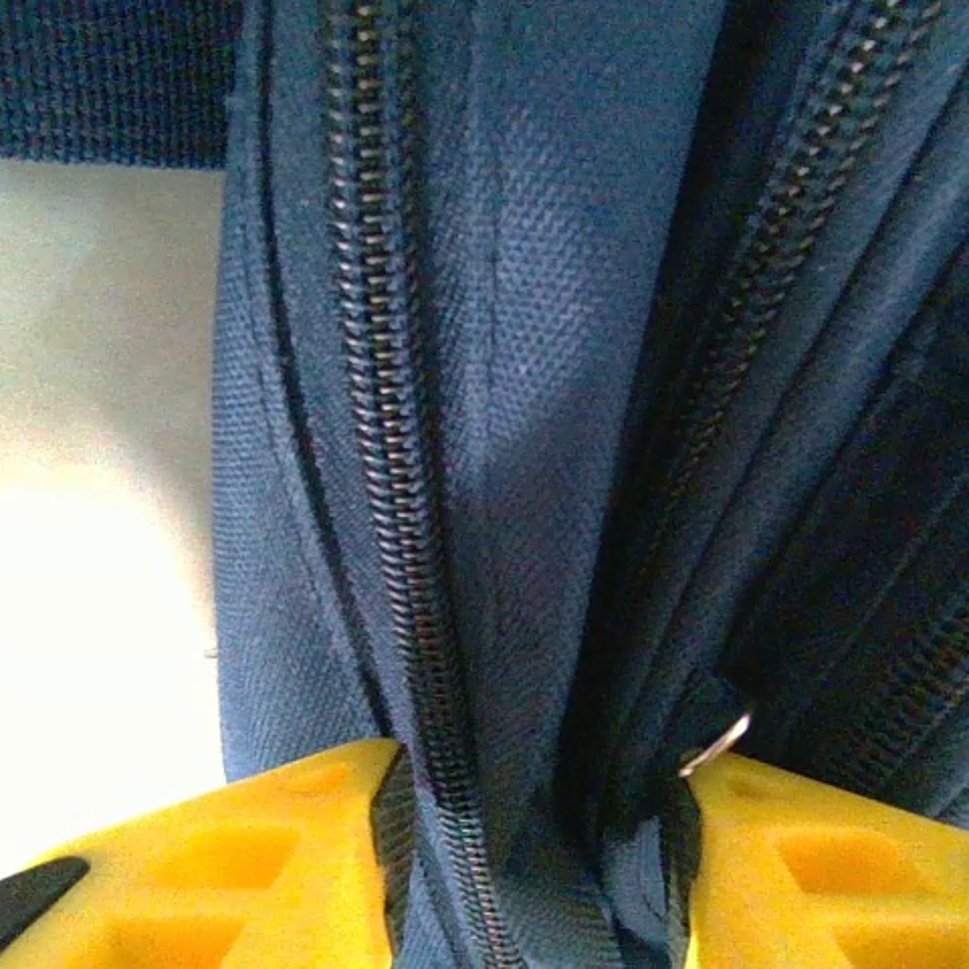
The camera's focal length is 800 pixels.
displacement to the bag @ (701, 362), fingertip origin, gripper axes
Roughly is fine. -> 0.01m to the right, 0.05m up, 0.00m back
